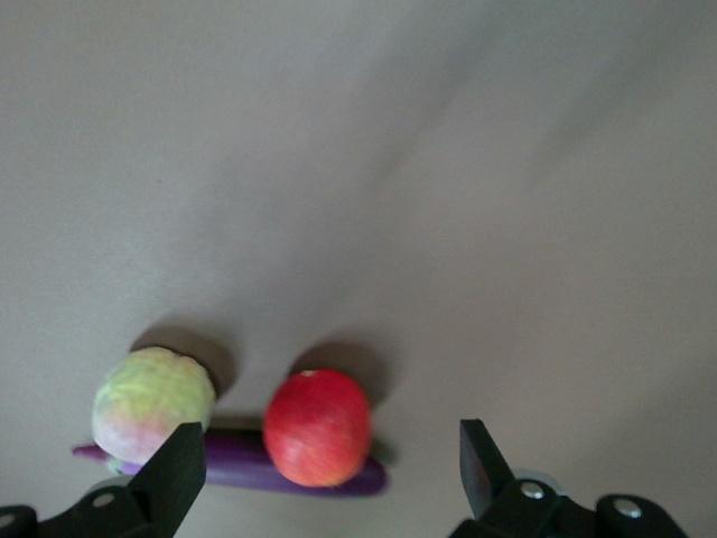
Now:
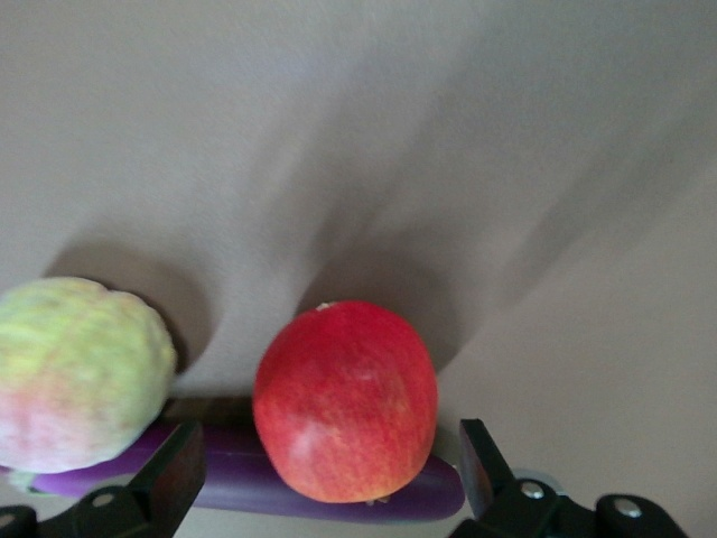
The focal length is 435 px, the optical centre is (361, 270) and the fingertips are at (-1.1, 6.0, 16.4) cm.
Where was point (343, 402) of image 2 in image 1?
[315, 433]
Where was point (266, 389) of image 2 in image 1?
[272, 423]
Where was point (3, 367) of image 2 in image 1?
[133, 408]
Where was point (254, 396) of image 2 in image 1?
[264, 423]
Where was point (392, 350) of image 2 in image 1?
[345, 405]
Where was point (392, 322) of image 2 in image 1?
[346, 386]
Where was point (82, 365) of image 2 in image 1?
[172, 407]
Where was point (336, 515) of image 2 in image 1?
[311, 493]
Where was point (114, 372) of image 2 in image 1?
[188, 410]
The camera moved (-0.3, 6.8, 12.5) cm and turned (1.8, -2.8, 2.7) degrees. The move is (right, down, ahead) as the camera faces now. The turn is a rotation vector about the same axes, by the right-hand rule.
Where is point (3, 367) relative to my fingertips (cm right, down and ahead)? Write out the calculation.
Match in image 1: (133, 408)
Lens distortion: small
Without the rotation = (133, 408) rotated by (-1.8, 2.8, -2.7) degrees = (164, 430)
Shift in x = 164 - 3 = 161 px
Pixels from centre = 164 - 361 = -197 px
Depth = (focal length * move right - pixels from centre * move ahead) / shift = (435 * (-0.3) - (-197) * 12.5) / 161 = (-130.5 - (-2462.5)) / 161 = 2332 / 161 = 14.5 cm
Right of the camera ≈ -12.1 cm
Down from the camera ≈ 3.3 cm
Offset = (right, down, depth) - fingertips = (-12.1, 3.3, 14.5) - (-1.1, 6.0, 16.4) = (-11.0, -2.7, -1.9) cm
Would closing now pinch that exact spot? no
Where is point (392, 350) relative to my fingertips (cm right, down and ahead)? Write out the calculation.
Match in image 1: (345, 405)
Lens distortion: small
Without the rotation = (345, 405) rotated by (-1.8, 2.8, -2.7) degrees = (373, 420)
Shift in y = 420 - 350 = 70 px
Pixels from centre = 420 - 270 = 150 px
Depth = (focal length * move down - pixels from centre * move ahead) / shift = (435 * 6.8 - 150 * 12.5) / 70 = (2958 - 1875) / 70 = 1083 / 70 = 15.5 cm
Right of the camera = (x - centre x) * depth / focal length = (392 - 361) * 15.5 / 435 = 1.1 cm
Down from the camera = (y - centre y) * depth / focal length = (350 - 270) * 15.5 / 435 = 2.9 cm
Offset = (right, down, depth) - fingertips = (1.1, 2.9, 15.5) - (-1.1, 6.0, 16.4) = (2.2, -3.1, -0.9) cm
Would closing now pinch that exact spot? no
